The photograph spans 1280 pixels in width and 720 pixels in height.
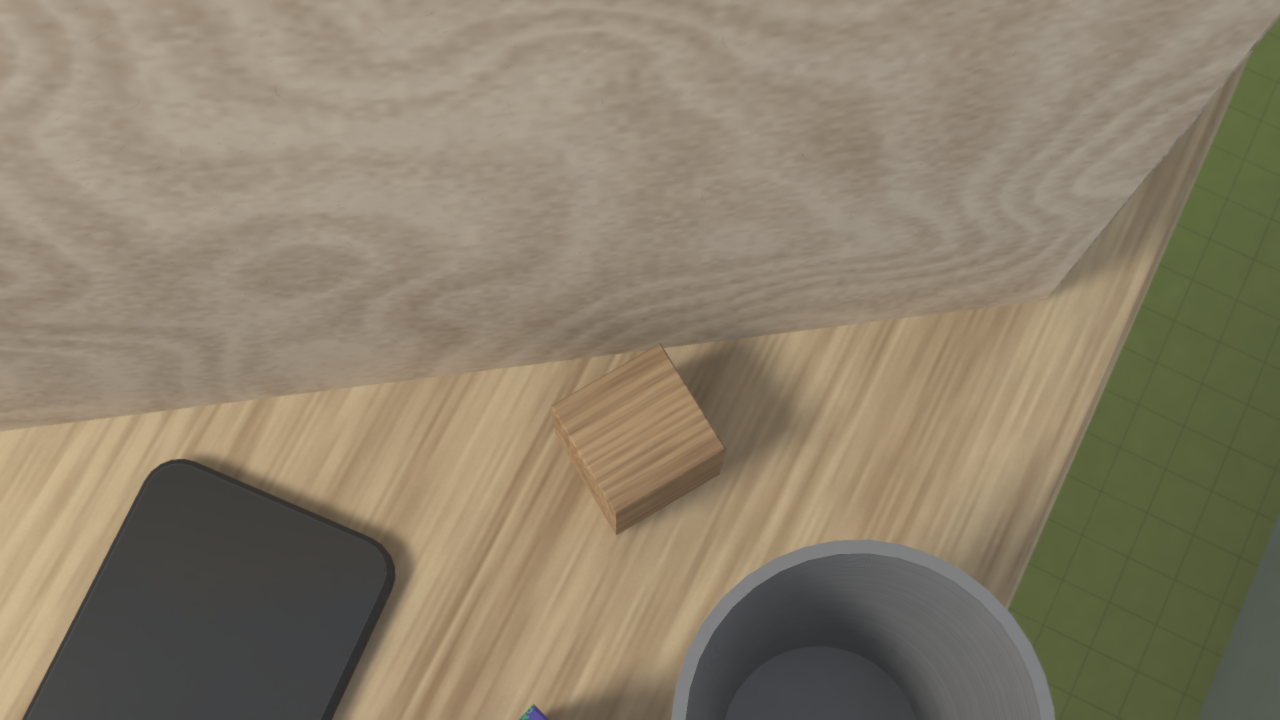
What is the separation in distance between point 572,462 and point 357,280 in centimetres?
10.2

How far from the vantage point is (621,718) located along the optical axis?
0.441 metres

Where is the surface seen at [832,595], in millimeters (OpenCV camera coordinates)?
(45, 55, 399)

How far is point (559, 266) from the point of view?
0.388 m

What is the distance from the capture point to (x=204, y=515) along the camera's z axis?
0.445m

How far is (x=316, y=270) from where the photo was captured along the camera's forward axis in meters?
0.368

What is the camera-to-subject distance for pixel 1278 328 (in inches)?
47.41

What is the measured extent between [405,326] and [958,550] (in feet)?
0.518

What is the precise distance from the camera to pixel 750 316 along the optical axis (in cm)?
44.8

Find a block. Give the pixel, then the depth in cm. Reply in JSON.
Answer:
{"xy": [638, 438], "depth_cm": 42.8}

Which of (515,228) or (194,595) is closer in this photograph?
(515,228)

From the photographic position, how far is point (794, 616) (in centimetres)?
41.0

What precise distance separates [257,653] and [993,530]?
7.69 inches

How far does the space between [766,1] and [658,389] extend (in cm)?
17.1

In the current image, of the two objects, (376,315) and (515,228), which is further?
(376,315)

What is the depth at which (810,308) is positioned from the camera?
1.472ft

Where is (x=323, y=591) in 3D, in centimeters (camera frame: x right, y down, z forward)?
(-8.2, 6.0, 44.1)

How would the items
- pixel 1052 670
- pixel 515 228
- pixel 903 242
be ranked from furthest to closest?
pixel 1052 670 > pixel 903 242 > pixel 515 228
